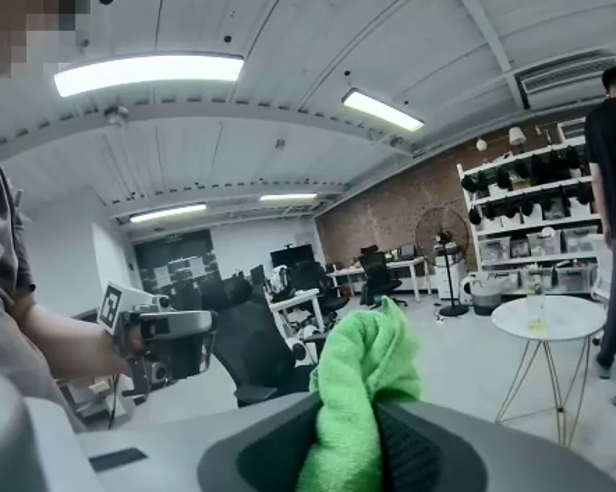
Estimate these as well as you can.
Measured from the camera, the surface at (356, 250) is 5.37 m away.
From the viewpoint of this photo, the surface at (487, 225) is 2.26 m away.
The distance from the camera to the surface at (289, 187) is 4.58 m.
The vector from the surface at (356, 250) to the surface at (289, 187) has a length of 2.25 m.
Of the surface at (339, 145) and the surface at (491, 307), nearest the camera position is the surface at (491, 307).
